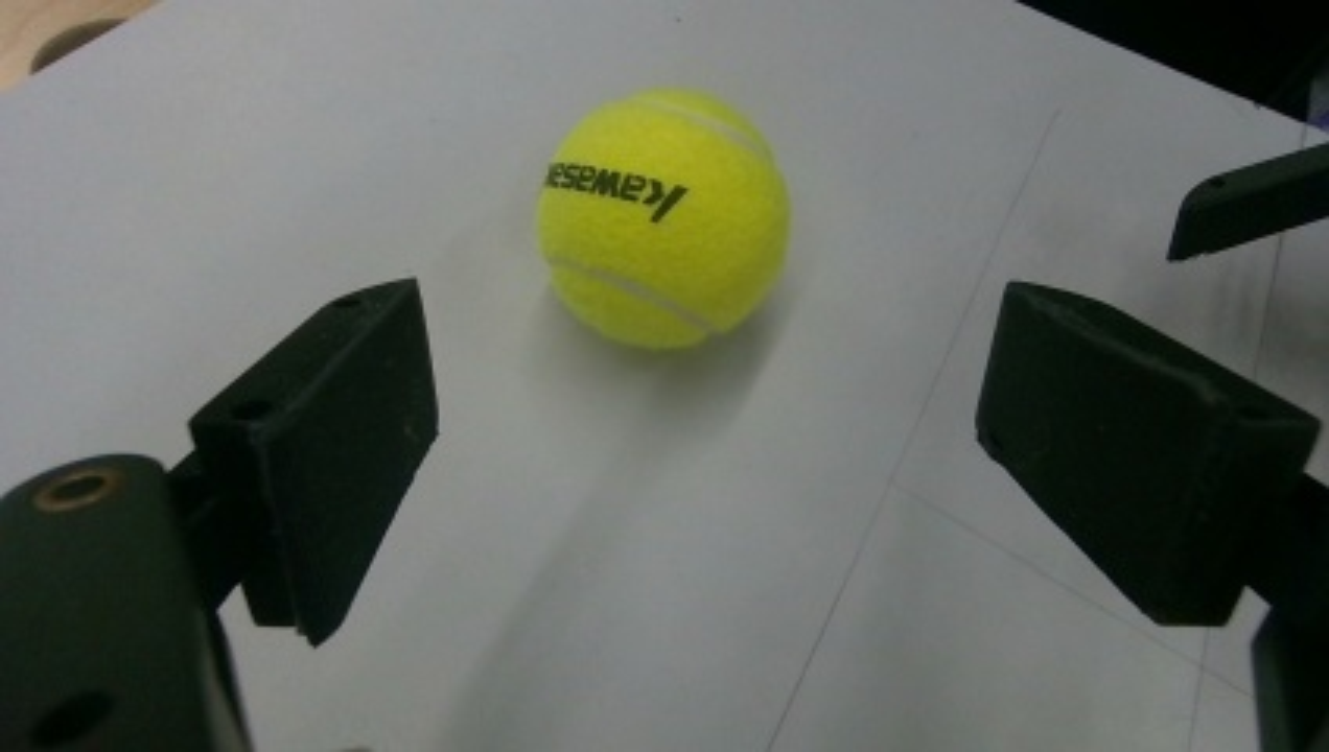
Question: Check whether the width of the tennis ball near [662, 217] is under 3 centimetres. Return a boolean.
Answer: false

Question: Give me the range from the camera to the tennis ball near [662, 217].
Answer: 15.3 centimetres

